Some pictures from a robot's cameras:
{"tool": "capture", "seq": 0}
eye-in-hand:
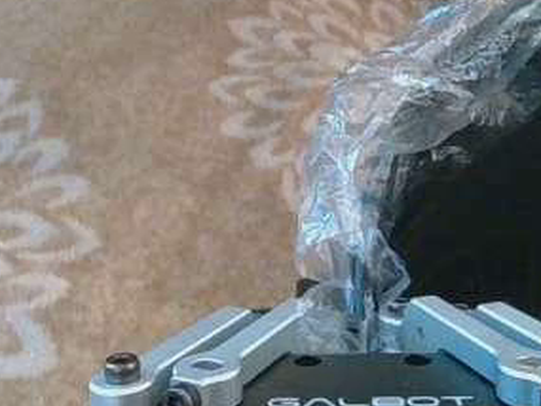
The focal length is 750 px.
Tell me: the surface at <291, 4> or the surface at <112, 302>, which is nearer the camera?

surface at <112, 302>

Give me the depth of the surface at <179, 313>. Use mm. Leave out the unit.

576

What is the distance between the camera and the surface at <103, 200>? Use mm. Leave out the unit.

634

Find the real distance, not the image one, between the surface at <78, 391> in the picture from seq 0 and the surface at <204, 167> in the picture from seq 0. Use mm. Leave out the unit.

218

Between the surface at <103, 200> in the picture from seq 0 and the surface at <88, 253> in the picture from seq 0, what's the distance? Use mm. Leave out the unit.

53

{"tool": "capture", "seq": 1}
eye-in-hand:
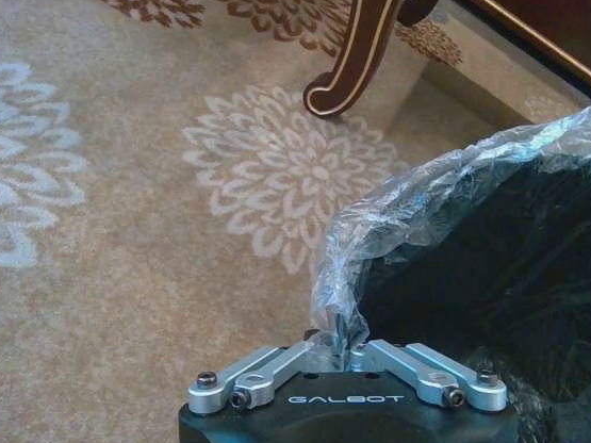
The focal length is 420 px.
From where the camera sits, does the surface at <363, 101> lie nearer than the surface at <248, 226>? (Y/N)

N.

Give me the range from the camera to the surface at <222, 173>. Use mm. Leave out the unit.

650

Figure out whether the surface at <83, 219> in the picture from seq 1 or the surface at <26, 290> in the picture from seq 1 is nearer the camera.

surface at <26, 290> in the picture from seq 1

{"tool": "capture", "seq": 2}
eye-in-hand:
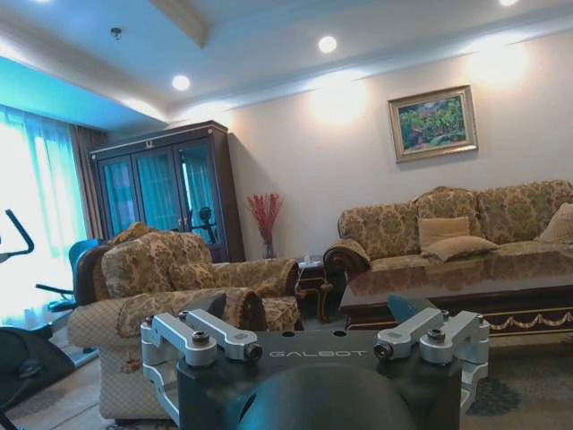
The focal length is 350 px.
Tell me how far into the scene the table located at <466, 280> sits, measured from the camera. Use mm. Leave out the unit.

1808

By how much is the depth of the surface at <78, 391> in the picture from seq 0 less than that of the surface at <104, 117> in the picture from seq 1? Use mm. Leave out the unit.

96

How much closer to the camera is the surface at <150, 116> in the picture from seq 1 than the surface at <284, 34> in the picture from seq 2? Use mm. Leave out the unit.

2440

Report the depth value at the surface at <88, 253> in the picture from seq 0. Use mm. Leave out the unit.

601

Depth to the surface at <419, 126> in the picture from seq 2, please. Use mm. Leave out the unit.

3640

